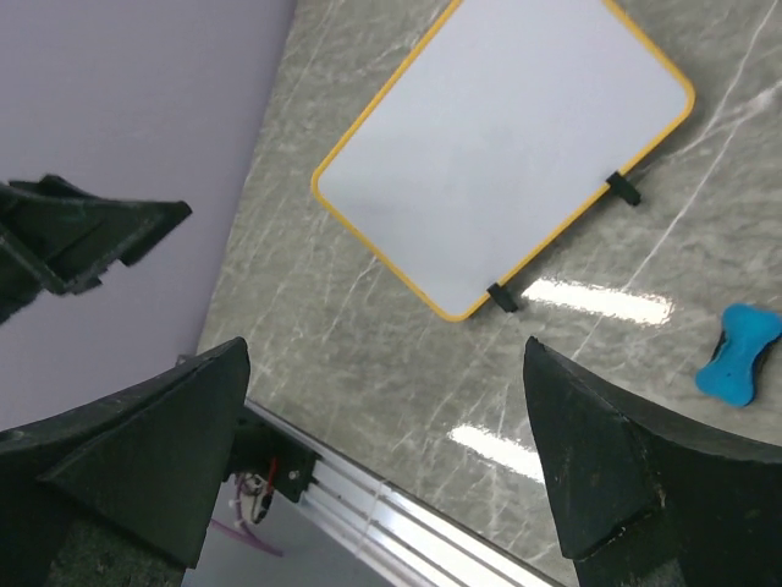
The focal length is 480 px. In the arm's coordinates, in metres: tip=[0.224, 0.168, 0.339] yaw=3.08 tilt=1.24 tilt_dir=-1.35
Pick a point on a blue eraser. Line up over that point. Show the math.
Blue eraser: at (750, 329)
Going straight down, the gripper lands at: (648, 393)
Error right in the image ≈ 0.079 m
Error up in the image ≈ 0.042 m
Image right, in the arm's axes = (cos(yaw), sin(yaw)) = (cos(3.08), sin(3.08)) = (-0.998, 0.062)
Image up, in the arm's axes = (-sin(yaw), cos(yaw)) = (-0.062, -0.998)
Move = error right × image right + error up × image up = 0.079 × (-0.998, 0.062) + 0.042 × (-0.062, -0.998) = (-0.081, -0.037) m
New position = tip + move = (0.224, 0.168) + (-0.081, -0.037) = (0.143, 0.131) m
Distance to move = √((-0.081)² + (-0.037)²) = 0.089 m
Lined up before the move (within 0.02 m)? 0.089 ≥ 0.02, so no
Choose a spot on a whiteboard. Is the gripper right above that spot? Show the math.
Whiteboard: at (501, 129)
Going straight down, the gripper lands at: (648, 393)
Error right in the image ≈ -0.072 m
Error up in the image ≈ 0.230 m
Image right, in the arm's axes = (cos(yaw), sin(yaw)) = (cos(3.08), sin(3.08)) = (-0.998, 0.062)
Image up, in the arm's axes = (-sin(yaw), cos(yaw)) = (-0.062, -0.998)
Move = error right × image right + error up × image up = -0.072 × (-0.998, 0.062) + 0.230 × (-0.062, -0.998) = (0.058, -0.234) m
New position = tip + move = (0.224, 0.168) + (0.058, -0.234) = (0.282, -0.066) m
Distance to move = √(0.058² + (-0.234)²) = 0.241 m
Lined up (within 0.02 m)? 0.241 ≥ 0.02, so no
